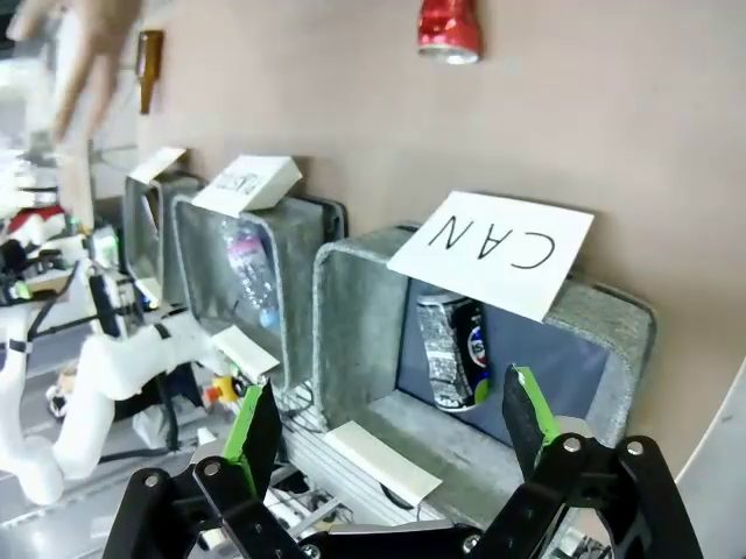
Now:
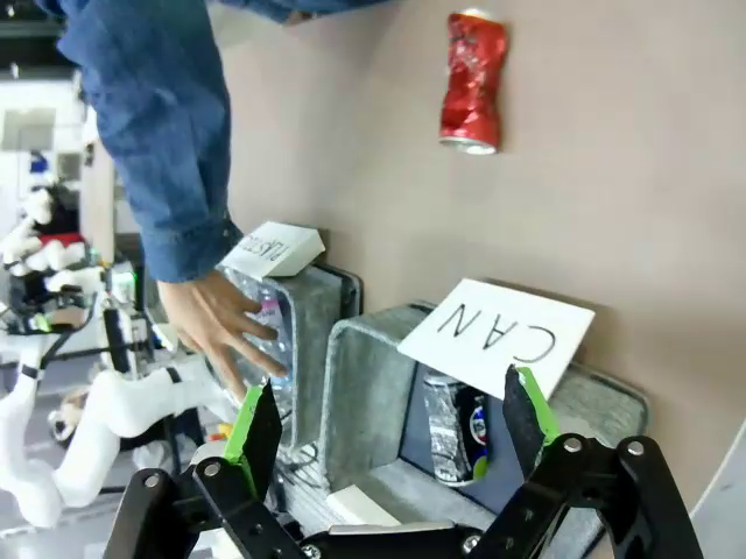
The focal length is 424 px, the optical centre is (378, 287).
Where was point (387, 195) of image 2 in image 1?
[365, 115]
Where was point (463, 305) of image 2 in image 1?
[454, 217]
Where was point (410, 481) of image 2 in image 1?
[410, 413]
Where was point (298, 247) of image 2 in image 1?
[274, 176]
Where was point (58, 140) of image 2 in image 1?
[30, 117]
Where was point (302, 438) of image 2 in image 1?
[295, 377]
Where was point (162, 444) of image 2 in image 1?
[160, 408]
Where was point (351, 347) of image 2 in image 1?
[338, 274]
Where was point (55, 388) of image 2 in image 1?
[51, 365]
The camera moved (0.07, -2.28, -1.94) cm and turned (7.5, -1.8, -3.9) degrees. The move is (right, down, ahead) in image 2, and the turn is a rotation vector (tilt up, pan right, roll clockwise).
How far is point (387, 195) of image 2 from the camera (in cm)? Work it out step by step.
In image 1: (365, 115)
Lens distortion: too large to triangulate
Estimated depth ~ 46.0 cm
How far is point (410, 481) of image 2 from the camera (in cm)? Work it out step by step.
In image 1: (410, 413)
Lens distortion: too large to triangulate
Estimated depth ~ 45.5 cm
